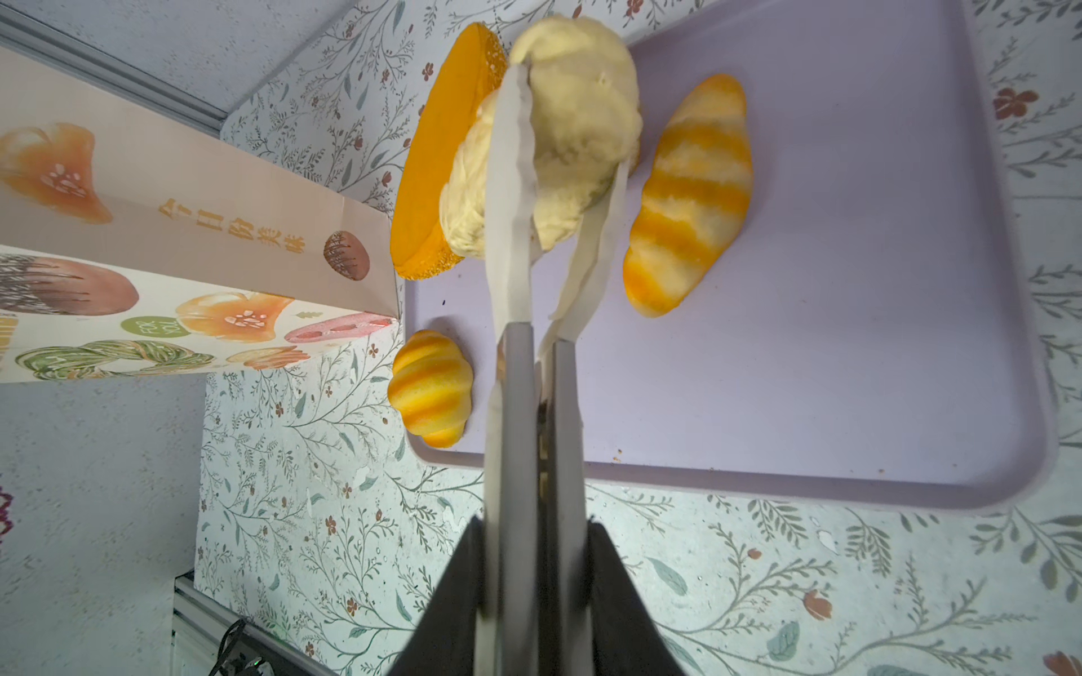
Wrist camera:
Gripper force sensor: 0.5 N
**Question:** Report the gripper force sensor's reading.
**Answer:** The gripper force sensor reads 0.5 N.

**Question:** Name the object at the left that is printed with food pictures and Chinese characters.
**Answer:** A cardboard box

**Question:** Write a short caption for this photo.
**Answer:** Gripper handling bread-like items over a tray

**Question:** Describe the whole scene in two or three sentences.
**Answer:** A gripper with two pale fingers holds a cream-coloured, bread-like item above a light purple tray. Striped yellow-and-orange pastry-like items and an orange piece lie in or around the tray, which rests on a white surface with a floral pattern. A cardboard box printed with food pictures and Chinese characters is at the left.

**Question:** I'm about to grab the striped loaf at (691, 193). How wide is it?
**Answer:** About 57 mm.

